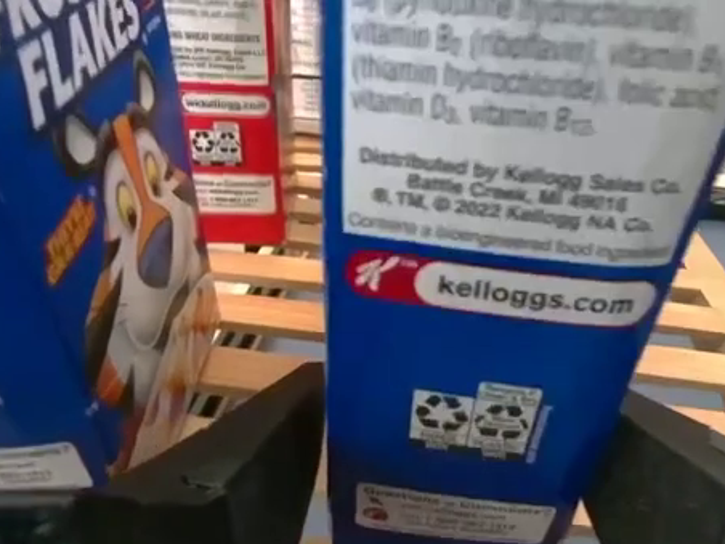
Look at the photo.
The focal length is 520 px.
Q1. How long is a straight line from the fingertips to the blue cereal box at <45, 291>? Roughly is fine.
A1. That's about 0.07 metres.

